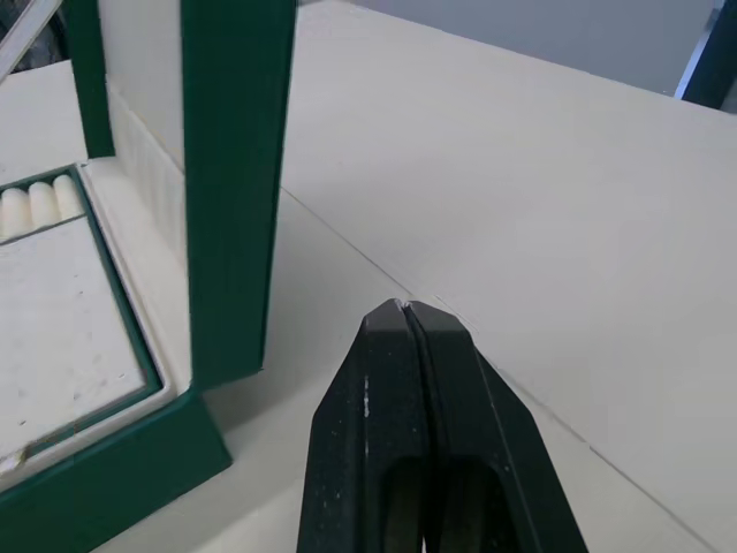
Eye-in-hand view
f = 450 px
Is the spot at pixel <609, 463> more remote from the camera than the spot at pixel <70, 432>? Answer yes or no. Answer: Yes.
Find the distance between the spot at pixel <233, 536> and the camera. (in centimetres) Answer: 18.2
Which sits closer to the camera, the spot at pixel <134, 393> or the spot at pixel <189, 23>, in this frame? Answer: spot at pixel <189, 23>
